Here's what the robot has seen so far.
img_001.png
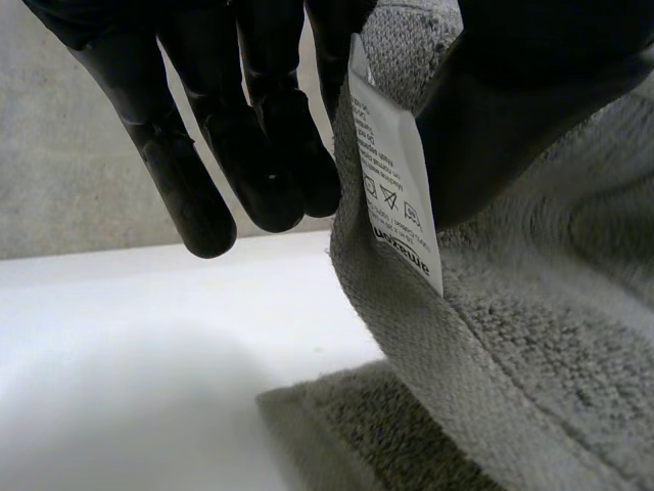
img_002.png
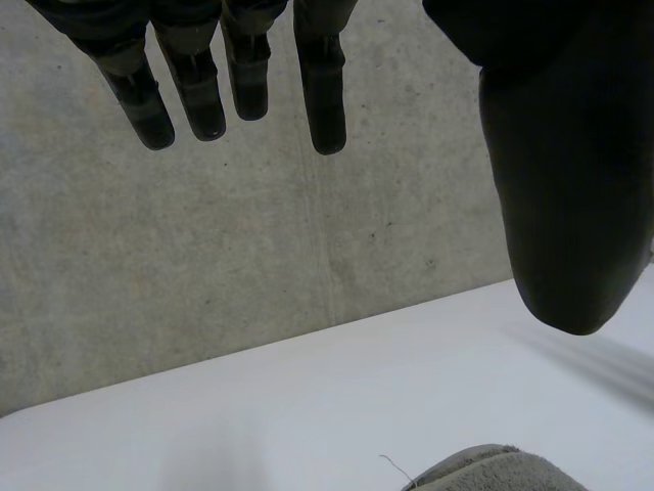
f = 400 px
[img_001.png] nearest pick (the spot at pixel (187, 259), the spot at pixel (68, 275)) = spot at pixel (68, 275)
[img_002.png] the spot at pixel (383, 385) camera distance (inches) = 21.5
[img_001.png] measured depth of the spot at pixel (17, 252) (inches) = 18.4
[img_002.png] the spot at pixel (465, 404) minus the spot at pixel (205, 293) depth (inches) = -7.5
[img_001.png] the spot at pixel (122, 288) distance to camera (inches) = 14.5
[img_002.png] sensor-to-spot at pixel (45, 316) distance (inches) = 23.7
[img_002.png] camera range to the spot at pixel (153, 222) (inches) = 24.6
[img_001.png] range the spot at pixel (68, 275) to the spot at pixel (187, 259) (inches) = 4.7
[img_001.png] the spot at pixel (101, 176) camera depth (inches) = 19.3
